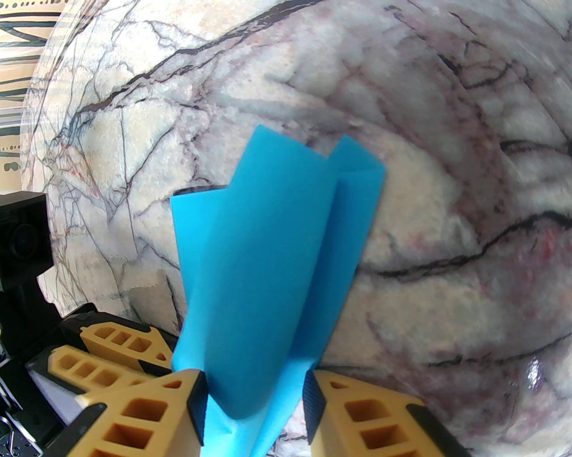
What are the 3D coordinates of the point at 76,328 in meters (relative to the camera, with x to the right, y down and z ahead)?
(-0.095, 0.051, 0.128)

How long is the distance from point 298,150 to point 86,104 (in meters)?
0.18

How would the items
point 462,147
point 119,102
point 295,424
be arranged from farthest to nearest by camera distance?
1. point 119,102
2. point 295,424
3. point 462,147

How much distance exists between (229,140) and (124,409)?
8.6 centimetres

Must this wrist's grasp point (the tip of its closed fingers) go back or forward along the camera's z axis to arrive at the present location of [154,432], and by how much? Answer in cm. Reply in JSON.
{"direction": "back", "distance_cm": 3.6}

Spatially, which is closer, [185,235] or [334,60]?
[334,60]

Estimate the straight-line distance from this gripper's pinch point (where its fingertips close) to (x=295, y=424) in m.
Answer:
0.03

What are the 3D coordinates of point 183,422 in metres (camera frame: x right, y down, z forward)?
(-0.019, 0.047, 0.061)

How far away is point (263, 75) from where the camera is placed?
0.08 meters

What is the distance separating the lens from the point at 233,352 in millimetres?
83

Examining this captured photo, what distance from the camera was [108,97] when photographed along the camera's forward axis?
0.14 metres

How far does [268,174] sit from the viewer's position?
7.4 centimetres

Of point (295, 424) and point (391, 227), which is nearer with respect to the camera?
point (391, 227)

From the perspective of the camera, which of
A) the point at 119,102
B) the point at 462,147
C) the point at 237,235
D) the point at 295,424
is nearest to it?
the point at 462,147

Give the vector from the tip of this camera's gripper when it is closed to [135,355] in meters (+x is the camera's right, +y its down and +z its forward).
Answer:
(-0.057, 0.006, 0.026)

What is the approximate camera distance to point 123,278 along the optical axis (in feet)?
0.54

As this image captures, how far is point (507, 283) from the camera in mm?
50

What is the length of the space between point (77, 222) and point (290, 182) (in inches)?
8.02

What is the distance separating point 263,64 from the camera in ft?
0.27

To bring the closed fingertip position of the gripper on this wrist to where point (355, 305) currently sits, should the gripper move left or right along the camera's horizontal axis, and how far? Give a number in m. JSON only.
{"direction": "right", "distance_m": 0.024}

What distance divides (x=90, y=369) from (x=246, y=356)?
0.08m

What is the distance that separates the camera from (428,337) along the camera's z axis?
2.56 inches

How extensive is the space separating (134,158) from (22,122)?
1.759 ft

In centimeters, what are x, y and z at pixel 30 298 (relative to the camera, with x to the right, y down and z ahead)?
(-12.1, 3.6, 11.9)

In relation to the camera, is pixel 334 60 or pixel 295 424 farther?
pixel 295 424

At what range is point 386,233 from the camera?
6.9 cm
